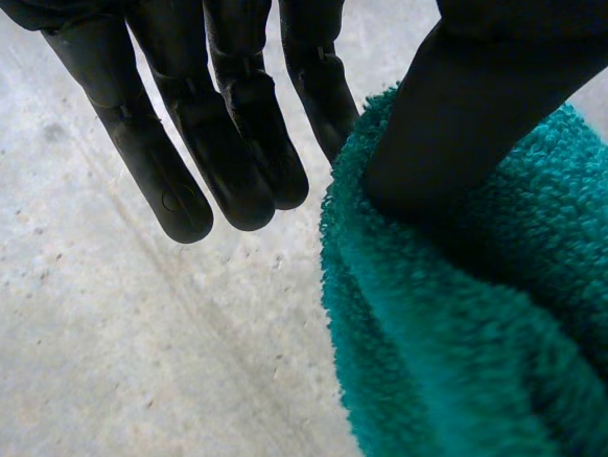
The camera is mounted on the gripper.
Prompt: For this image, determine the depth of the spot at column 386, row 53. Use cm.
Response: 114.3 centimeters.

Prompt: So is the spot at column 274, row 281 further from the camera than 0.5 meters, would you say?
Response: Yes.

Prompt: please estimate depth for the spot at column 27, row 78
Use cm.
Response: 86.0 centimeters.

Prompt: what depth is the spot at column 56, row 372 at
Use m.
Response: 0.625 meters.

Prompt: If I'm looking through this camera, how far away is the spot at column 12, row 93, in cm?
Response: 83.7 centimeters.

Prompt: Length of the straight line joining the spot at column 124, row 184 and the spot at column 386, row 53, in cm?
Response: 78.3 centimeters.

